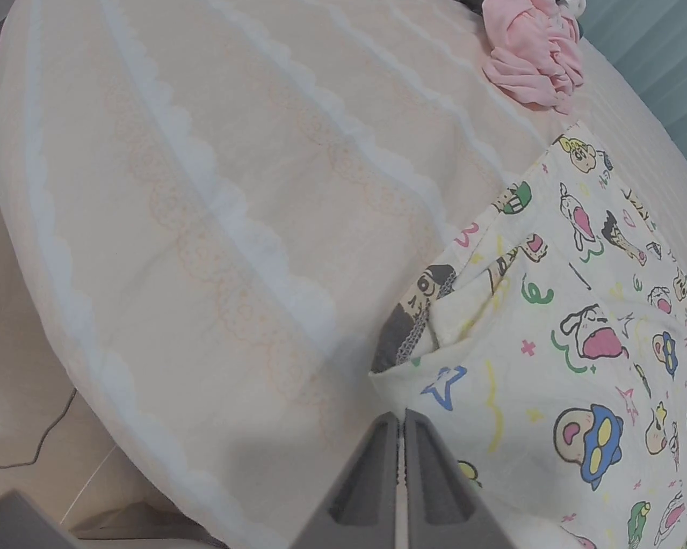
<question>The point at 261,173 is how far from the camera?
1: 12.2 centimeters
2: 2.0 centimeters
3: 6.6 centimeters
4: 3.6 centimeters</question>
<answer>1</answer>
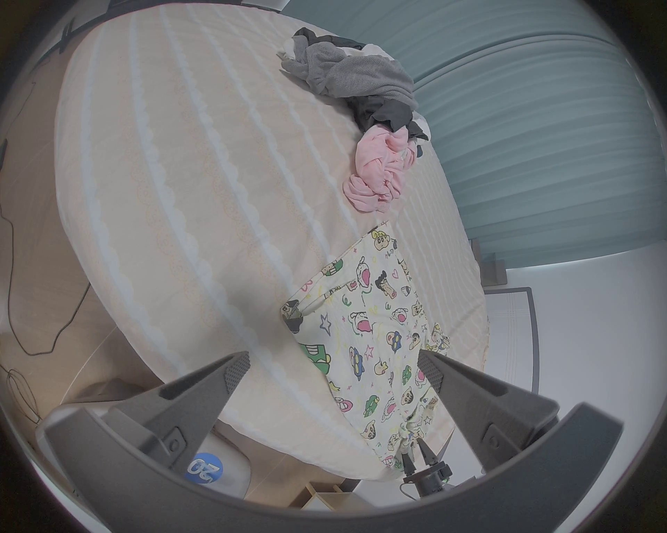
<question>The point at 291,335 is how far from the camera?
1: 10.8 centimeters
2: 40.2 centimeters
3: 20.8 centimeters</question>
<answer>3</answer>
